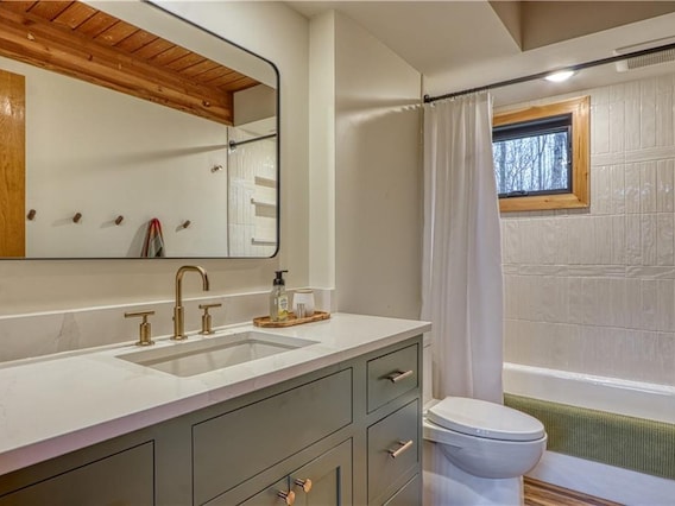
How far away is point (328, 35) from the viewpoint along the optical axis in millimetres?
1837

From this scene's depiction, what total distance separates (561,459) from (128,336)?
2207 millimetres

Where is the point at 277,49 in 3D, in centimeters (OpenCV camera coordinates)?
(-24, -81, 174)

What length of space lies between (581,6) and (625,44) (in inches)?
11.7

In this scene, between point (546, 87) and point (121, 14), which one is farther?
point (546, 87)

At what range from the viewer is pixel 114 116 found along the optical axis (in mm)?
1241

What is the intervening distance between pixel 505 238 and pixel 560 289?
469 millimetres

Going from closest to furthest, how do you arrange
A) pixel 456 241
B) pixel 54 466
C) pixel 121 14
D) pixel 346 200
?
pixel 54 466, pixel 121 14, pixel 346 200, pixel 456 241

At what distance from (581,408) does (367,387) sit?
1763mm

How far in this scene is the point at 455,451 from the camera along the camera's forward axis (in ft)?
5.99

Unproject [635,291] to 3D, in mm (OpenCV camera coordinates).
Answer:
(1728, 224, 2616)

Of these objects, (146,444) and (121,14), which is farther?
(121,14)

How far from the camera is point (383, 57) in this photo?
6.99 ft

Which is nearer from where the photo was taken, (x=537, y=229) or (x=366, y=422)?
(x=366, y=422)

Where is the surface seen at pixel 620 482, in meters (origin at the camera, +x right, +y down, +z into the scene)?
(1.35, 1.10, 2.15)

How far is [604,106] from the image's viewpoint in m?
2.69

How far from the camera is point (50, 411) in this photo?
685 millimetres

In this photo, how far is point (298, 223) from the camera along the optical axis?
1825 mm

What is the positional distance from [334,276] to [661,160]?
81.6 inches

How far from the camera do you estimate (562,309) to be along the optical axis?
2843 mm

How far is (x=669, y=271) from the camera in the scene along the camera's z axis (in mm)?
2525

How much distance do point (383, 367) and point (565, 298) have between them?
1.99 metres

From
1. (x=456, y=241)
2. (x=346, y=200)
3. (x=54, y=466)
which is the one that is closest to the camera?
(x=54, y=466)
